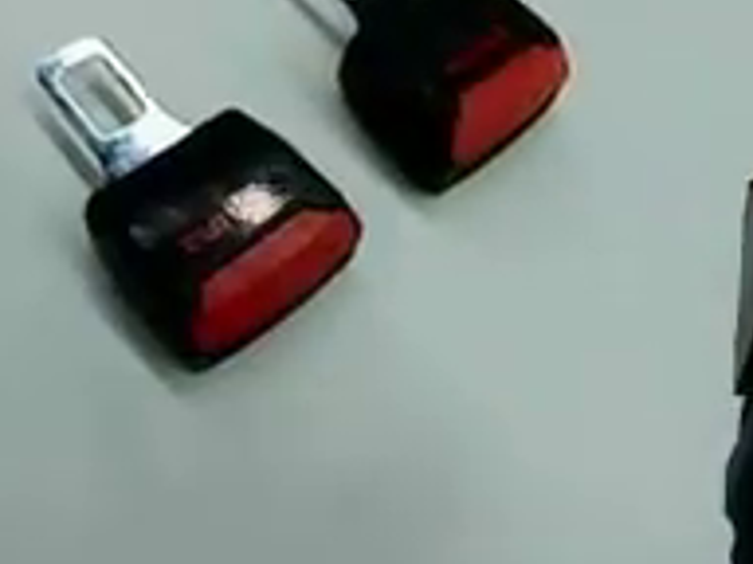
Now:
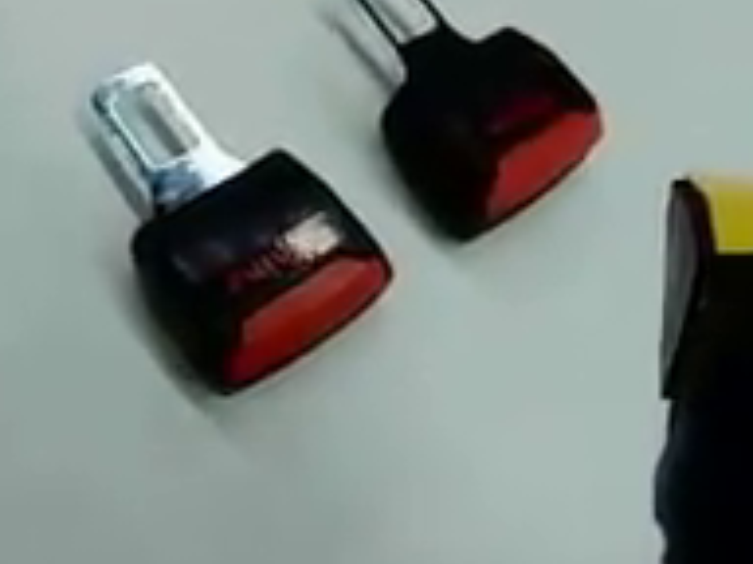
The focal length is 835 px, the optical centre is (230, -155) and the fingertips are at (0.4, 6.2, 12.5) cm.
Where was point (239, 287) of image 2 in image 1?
[196, 249]
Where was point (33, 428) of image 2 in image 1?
out of view
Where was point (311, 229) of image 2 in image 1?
[265, 185]
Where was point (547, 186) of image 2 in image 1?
[517, 129]
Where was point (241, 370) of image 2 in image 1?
[209, 337]
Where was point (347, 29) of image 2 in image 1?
out of view
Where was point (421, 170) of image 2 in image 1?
[383, 122]
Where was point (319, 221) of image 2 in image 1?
[275, 177]
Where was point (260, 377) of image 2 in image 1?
[238, 346]
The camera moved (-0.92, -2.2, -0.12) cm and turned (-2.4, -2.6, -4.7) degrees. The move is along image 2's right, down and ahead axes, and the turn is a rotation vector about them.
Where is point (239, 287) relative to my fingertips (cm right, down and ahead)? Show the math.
Match in image 1: (196, 249)
Lens distortion: too large to triangulate
Depth ~ 16.8 cm
Right of the camera ~ 0.2 cm
Down from the camera ~ 9.9 cm
From the fingertips = (right, down, depth) - fingertips = (0.2, 9.9, 16.8) - (0.4, 6.2, 12.5) = (-0.2, 3.7, 4.3) cm
Between the fingers? no
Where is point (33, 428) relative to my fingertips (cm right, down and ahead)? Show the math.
Match in image 1: out of view, so can't triangulate
Depth ~ 16.0 cm
Right of the camera ~ -4.7 cm
Down from the camera ~ 14.0 cm
From the fingertips = (right, down, depth) - fingertips = (-4.7, 14.0, 16.0) - (0.4, 6.2, 12.5) = (-5.1, 7.8, 3.5) cm
Between the fingers? no
